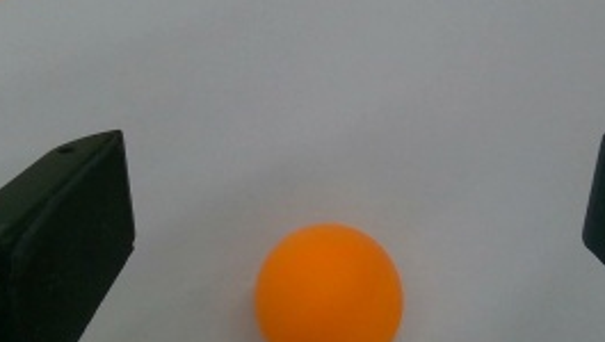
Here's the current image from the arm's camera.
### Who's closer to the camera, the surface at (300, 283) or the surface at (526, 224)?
The surface at (300, 283).

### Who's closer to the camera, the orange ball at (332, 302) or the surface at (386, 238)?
The orange ball at (332, 302).

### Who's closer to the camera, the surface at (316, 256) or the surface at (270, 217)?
The surface at (316, 256).

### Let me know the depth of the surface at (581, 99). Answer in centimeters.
21.0 cm.

